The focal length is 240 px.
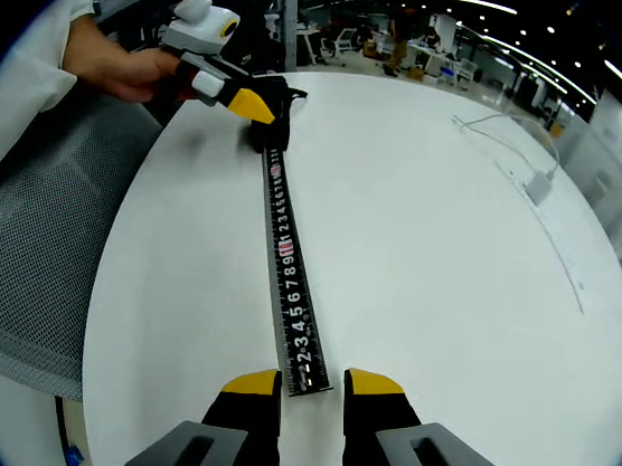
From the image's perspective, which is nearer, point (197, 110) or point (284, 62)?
point (197, 110)

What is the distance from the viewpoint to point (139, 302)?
0.15 m

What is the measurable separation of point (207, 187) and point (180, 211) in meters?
0.04

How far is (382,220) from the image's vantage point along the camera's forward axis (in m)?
0.21

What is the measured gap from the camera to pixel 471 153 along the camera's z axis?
1.048ft

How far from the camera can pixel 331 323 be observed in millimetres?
152

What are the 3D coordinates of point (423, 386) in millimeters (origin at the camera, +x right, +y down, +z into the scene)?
(78, 103, 125)

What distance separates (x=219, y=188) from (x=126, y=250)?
115mm

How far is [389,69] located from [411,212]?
402.2 cm

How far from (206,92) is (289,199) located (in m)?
0.14

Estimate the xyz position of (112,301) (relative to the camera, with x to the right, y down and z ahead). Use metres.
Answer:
(-0.173, 0.054, 0.146)

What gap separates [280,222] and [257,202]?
4.1 cm

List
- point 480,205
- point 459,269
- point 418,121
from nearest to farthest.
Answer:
point 459,269 < point 480,205 < point 418,121

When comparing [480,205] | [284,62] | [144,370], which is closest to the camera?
[144,370]

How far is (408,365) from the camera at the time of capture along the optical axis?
0.439 feet

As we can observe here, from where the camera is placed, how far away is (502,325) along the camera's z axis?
14.9cm

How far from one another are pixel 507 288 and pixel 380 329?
14.9 cm

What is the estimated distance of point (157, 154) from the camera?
0.28 meters

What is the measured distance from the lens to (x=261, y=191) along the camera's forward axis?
227 mm

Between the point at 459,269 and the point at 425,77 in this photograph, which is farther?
the point at 425,77

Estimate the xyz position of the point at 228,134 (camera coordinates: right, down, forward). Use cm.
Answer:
(-11.3, -13.9, 29.7)

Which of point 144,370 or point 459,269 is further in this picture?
point 459,269

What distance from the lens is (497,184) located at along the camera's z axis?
0.903 feet
